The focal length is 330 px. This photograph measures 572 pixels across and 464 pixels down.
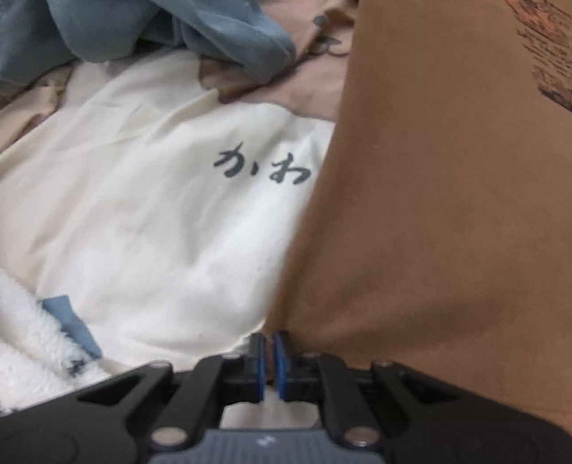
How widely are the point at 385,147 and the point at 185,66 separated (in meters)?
0.14

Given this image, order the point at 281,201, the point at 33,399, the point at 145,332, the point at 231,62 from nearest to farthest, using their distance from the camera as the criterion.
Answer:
the point at 33,399
the point at 145,332
the point at 281,201
the point at 231,62

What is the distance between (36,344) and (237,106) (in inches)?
6.51

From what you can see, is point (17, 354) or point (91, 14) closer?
point (17, 354)

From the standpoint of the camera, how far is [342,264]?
0.17 metres

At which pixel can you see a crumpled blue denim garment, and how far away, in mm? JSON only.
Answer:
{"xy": [100, 8], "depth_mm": 144}

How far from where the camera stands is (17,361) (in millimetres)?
102

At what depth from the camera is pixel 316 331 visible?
0.15 meters

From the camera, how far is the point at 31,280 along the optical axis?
15.0cm

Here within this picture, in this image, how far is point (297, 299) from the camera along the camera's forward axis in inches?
6.20

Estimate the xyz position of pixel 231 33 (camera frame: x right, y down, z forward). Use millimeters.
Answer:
(-26, -103, 145)

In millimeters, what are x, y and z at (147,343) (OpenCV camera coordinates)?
(-66, 53, 140)

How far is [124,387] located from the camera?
7.5 centimetres

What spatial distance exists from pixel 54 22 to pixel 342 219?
244mm

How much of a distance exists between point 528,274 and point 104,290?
0.24m

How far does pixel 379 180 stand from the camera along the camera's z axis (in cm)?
17.8

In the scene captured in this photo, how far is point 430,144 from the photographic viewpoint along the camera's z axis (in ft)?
0.60

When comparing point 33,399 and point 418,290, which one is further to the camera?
point 418,290
